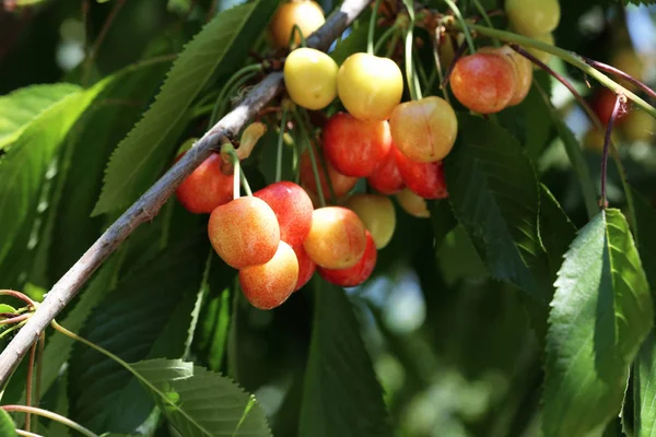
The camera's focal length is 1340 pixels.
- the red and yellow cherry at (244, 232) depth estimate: 39.3 cm
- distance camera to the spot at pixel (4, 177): 48.8 cm
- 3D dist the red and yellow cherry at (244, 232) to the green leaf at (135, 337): 8.1 cm
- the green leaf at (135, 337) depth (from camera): 45.3 cm
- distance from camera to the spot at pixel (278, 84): 45.5 cm
